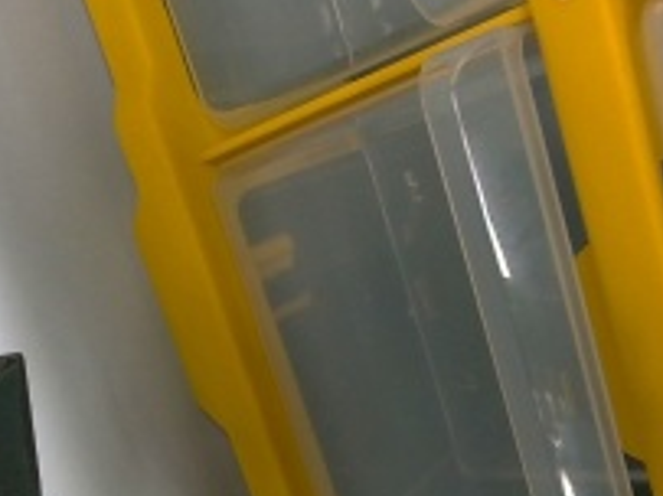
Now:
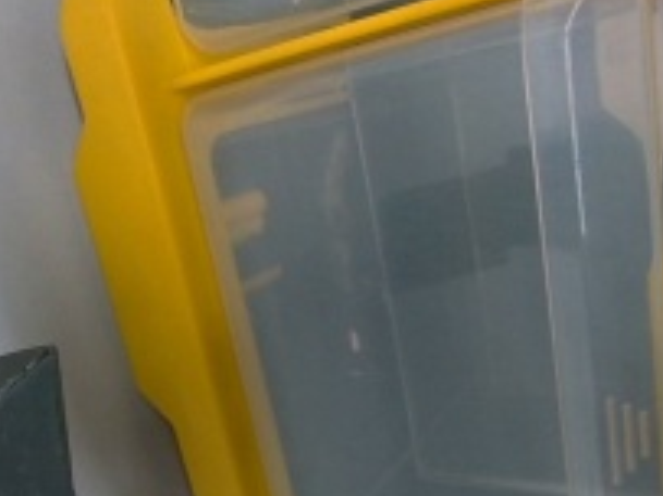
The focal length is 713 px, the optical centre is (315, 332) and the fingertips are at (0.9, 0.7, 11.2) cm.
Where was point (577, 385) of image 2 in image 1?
[513, 376]
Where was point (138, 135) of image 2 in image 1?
[177, 200]
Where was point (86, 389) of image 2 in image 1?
[160, 407]
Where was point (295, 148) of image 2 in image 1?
[308, 196]
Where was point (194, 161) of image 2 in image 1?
[224, 216]
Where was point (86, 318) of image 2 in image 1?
[154, 350]
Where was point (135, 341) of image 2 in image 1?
[191, 364]
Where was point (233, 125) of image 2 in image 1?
[253, 184]
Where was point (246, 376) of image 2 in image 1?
[283, 388]
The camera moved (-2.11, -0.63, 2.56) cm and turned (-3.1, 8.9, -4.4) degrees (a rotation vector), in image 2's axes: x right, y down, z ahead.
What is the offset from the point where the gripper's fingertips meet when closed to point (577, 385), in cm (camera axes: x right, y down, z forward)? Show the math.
Match in image 1: (513, 376)
Lens distortion: small
With the camera's turn undone = (513, 376) rotated by (3.1, -8.9, 4.4) degrees = (395, 347)
Disparity in x = 395 - 577 = -182 px
Pixels from centre = 395 - 315 = 80 px
Depth = (focal length * move right - pixels from centre * move ahead) / disparity = (713 * (-2.11) - 80 * 2.56) / (-182) = (-1504.43 - 204.8) / (-182) = -1709.23 / (-182) = 9.4 cm
Right of the camera = (x - centre x) * depth / focal length = (577 - 315) * 9.4 / 713 = 3.5 cm
Down from the camera = (y - centre y) * depth / focal length = (385 - 332) * 9.4 / 713 = 0.7 cm
From the fingertips = (right, down, depth) - fingertips = (3.5, 0.7, 9.4) - (0.9, 0.7, 11.2) = (2.6, 0.0, -1.8) cm
Between the fingers? maybe
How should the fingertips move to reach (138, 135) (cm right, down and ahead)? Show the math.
Match in image 1: (177, 200)
Lens distortion: small
With the camera's turn undone = (177, 200) rotated by (3.1, -8.9, 4.4) degrees = (68, 138)
Disparity in x = 68 - 138 = -70 px
Pixels from centre = 68 - 315 = -247 px
Depth = (focal length * move right - pixels from centre * move ahead) / disparity = (713 * (-2.11) - (-247) * 2.56) / (-70) = (-1504.43 - (-632.32)) / (-70) = -872.11 / (-70) = 12.5 cm
Right of the camera = (x - centre x) * depth / focal length = (138 - 315) * 12.5 / 713 = -3.1 cm
Down from the camera = (y - centre y) * depth / focal length = (135 - 332) * 12.5 / 713 = -3.5 cm
From the fingertips = (right, down, depth) - fingertips = (-3.1, -3.5, 12.5) - (0.9, 0.7, 11.2) = (-4.0, -4.2, 1.3) cm
Between the fingers? no
